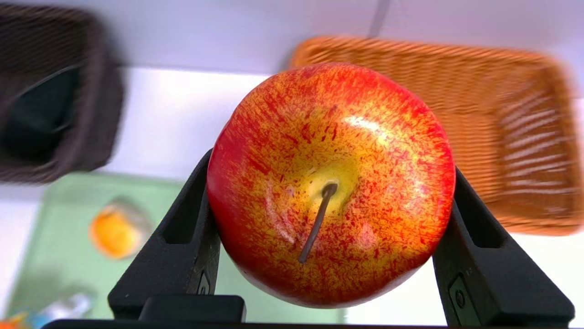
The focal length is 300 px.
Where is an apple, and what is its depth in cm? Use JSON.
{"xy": [331, 172], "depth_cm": 7.6}
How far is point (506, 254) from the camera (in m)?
0.072
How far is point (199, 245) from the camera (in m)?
0.075
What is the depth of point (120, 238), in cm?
31.7
